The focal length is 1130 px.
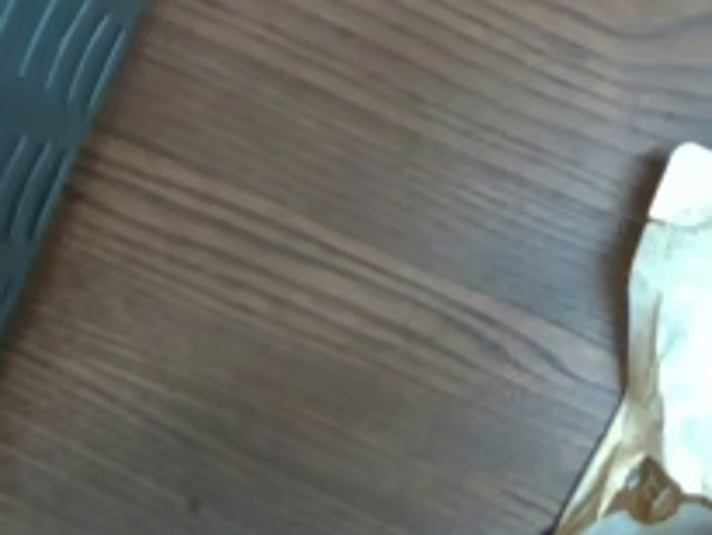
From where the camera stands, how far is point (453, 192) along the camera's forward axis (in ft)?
1.220

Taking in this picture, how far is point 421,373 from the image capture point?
1.217 feet

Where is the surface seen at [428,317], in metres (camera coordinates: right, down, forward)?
(0.025, 0.016, 0.371)

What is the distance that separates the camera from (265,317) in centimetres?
37.7

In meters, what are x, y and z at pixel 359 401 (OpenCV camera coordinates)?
(0.003, 0.043, 0.373)

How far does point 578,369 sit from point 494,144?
0.079m

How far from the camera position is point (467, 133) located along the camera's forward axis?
0.372 m

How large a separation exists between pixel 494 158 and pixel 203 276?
0.100 metres

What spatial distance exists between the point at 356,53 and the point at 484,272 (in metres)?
0.082

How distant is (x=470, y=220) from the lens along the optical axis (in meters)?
0.371

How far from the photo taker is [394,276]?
0.373 meters

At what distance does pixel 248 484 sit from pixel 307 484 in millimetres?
18

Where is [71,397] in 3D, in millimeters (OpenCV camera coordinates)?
(-85, 41, 382)

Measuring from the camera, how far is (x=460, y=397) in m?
0.369

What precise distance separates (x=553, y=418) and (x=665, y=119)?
106mm

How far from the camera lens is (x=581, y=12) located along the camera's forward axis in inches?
14.53

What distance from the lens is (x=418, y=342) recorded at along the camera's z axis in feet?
1.218
